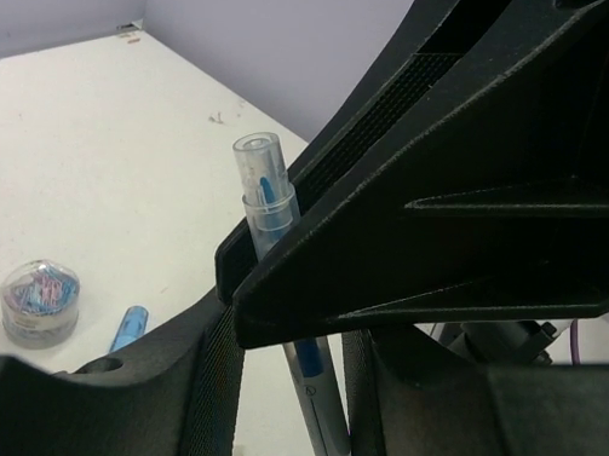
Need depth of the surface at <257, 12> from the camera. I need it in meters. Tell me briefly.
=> Estimated at 0.786 m.
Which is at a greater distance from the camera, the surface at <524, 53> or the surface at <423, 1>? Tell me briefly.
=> The surface at <423, 1>, by depth.
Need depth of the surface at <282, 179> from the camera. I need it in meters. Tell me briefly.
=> I'd say 0.084 m.
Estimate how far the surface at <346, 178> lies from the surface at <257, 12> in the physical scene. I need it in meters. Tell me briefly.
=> Estimated: 0.792 m.
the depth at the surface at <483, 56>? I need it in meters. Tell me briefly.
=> 0.077 m or so.
